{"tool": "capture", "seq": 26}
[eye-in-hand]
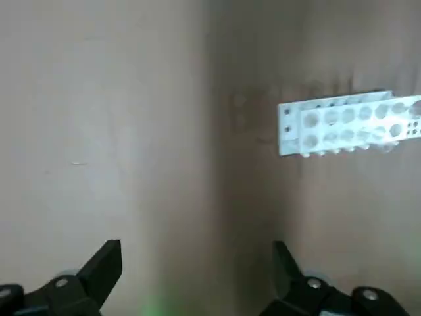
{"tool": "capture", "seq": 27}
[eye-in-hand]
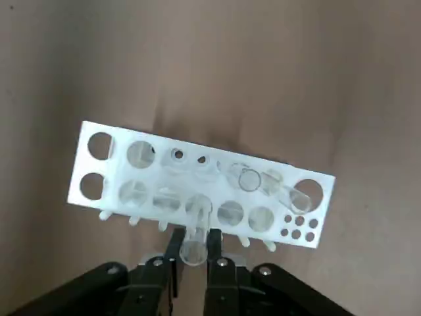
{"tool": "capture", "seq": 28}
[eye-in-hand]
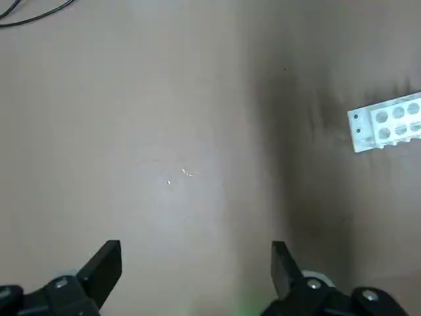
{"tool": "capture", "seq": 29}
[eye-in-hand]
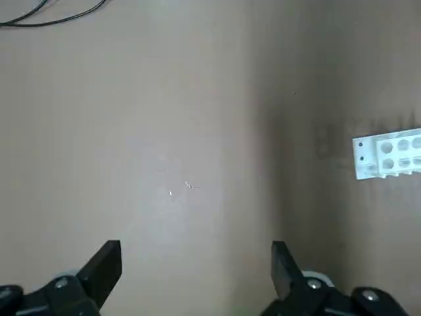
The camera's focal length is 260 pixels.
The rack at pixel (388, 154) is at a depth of 50.7 centimetres.
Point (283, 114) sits 59.8 centimetres from the camera.
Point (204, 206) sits 63.2 centimetres from the camera.
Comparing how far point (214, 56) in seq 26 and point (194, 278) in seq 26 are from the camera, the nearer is point (214, 56) in seq 26.
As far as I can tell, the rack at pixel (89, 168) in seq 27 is 19.5 centimetres from the camera.
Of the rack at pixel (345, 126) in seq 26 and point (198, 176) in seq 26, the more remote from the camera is point (198, 176) in seq 26.
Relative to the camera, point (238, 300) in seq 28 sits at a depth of 68.0 centimetres.
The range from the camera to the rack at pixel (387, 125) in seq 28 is 49.5 centimetres.
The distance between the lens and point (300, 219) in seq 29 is 62.9 centimetres.
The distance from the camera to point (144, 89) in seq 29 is 60.0 centimetres.
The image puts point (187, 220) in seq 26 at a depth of 52.9 centimetres.
